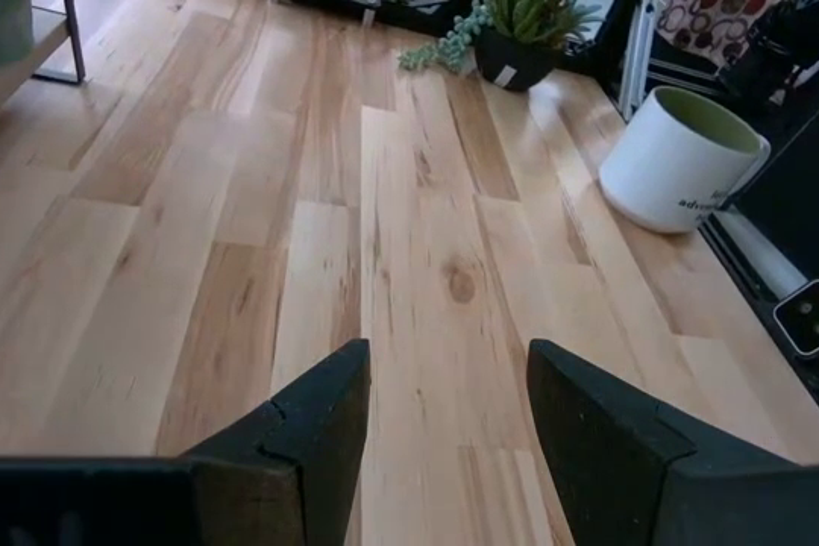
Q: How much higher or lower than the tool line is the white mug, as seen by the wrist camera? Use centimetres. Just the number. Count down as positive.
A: -1.8
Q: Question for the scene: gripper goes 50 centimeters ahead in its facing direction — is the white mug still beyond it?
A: no
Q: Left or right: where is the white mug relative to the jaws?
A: right
